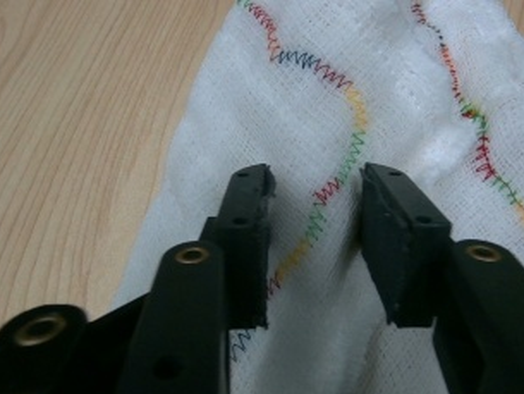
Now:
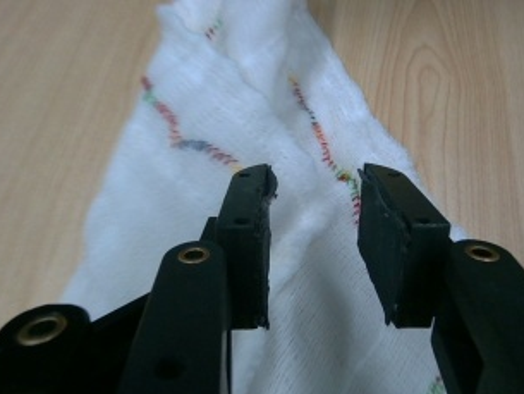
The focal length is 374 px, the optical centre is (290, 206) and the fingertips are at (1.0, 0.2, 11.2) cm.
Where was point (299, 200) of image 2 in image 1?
[426, 127]
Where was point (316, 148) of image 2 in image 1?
[447, 72]
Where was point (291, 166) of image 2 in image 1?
[419, 83]
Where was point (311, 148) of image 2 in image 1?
[444, 66]
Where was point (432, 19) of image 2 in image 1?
out of view
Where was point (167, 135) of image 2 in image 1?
[264, 44]
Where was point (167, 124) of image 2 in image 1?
[264, 31]
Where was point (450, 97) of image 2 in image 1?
out of view
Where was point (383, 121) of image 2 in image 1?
out of view
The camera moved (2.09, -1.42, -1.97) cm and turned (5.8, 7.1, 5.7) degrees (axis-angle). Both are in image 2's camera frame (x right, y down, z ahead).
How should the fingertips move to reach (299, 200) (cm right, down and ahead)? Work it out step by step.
In image 1: (426, 127)
Lens distortion: small
Corrected for the turn = (426, 127) rotated by (-5.8, -7.1, -5.7) degrees = (368, 158)
Shift in x = 368 - 299 = 69 px
Pixels from centre = 368 - 290 = 78 px
Depth = (focal length * move right - pixels from centre * move ahead) / shift = (374 * 2.09 - 78 * (-1.97)) / 69 = (781.66 - (-153.66)) / 69 = 935.32 / 69 = 13.6 cm
Right of the camera = (x - centre x) * depth / focal length = (299 - 290) * 13.6 / 374 = 0.3 cm
Down from the camera = (y - centre y) * depth / focal length = (200 - 206) * 13.6 / 374 = -0.2 cm
From the fingertips = (right, down, depth) - fingertips = (0.3, -0.2, 13.6) - (1.0, 0.2, 11.2) = (-0.7, -0.4, 2.4) cm
If I closed now, would that point be between the fingertips? no
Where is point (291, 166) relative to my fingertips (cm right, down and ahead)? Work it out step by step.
In image 1: (419, 83)
Lens distortion: small
Corrected for the turn = (419, 83) rotated by (-5.8, -7.1, -5.7) degrees = (356, 118)
Shift in x = 356 - 291 = 65 px
Pixels from centre = 356 - 290 = 66 px
Depth = (focal length * move right - pixels from centre * move ahead) / shift = (374 * 2.09 - 66 * (-1.97)) / 65 = (781.66 - (-130.02)) / 65 = 911.68 / 65 = 14.0 cm
Right of the camera = (x - centre x) * depth / focal length = (291 - 290) * 14.0 / 374 = 0.0 cm
Down from the camera = (y - centre y) * depth / focal length = (166 - 206) * 14.0 / 374 = -1.5 cm
From the fingertips = (right, down, depth) - fingertips = (0.0, -1.5, 14.0) - (1.0, 0.2, 11.2) = (-1.0, -1.7, 2.8) cm
If I closed now, would that point be between the fingertips? no
